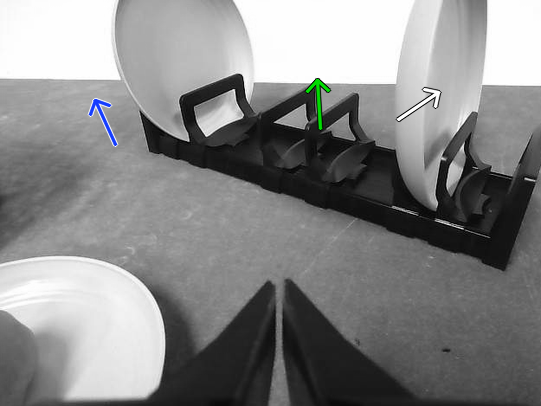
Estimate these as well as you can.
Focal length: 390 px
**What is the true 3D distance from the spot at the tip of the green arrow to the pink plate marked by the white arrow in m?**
0.377 m.

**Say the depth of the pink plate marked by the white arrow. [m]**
0.351 m.

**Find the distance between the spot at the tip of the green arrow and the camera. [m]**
0.701 m.

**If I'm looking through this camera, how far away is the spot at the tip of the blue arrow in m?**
0.665 m.

